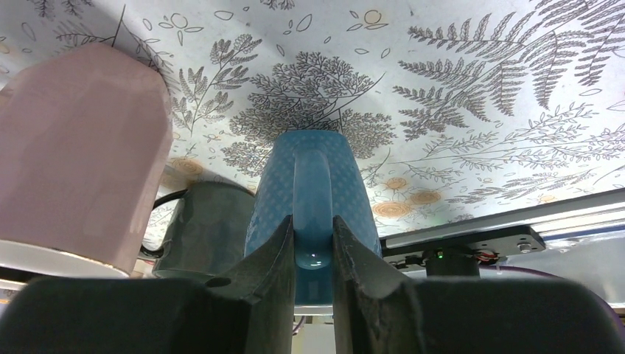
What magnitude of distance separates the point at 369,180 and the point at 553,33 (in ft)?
0.534

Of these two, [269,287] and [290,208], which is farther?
[290,208]

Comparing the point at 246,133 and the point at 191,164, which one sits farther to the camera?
the point at 191,164

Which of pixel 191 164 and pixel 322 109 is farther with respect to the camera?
pixel 191 164

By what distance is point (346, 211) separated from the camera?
0.163 m

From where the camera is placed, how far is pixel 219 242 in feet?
0.908

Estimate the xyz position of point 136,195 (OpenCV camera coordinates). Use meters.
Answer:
(-0.087, 0.007, 0.153)

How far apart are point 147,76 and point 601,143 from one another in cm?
28.5

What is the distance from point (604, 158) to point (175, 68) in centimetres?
29.2

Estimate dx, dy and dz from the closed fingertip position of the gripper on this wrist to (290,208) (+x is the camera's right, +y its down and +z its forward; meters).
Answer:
(-0.012, -0.005, 0.010)

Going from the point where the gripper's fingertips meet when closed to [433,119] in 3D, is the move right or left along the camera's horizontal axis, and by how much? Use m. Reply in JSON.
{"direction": "right", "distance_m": 0.076}

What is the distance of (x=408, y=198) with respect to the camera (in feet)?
0.996

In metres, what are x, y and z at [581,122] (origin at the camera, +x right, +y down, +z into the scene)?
(0.163, -0.036, 0.192)

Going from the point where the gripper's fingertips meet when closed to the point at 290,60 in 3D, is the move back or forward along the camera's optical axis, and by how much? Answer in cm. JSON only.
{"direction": "forward", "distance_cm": 2.1}

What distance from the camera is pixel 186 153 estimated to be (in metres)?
0.265

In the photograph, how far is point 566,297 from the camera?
0.032 metres

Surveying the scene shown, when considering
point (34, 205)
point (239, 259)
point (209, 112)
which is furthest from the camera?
point (239, 259)

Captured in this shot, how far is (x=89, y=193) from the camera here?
0.439 ft

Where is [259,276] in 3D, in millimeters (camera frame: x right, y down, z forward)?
(-13, 23, 76)

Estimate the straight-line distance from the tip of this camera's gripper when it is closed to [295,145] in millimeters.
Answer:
55

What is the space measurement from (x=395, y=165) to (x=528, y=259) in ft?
0.980

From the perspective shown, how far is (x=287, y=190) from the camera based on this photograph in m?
0.168

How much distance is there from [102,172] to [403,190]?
230mm

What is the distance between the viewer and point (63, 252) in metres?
0.120

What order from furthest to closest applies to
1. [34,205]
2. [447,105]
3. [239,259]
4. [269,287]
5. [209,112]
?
1. [239,259]
2. [209,112]
3. [447,105]
4. [34,205]
5. [269,287]

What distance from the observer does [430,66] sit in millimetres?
167

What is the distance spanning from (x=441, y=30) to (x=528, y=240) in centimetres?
30.8
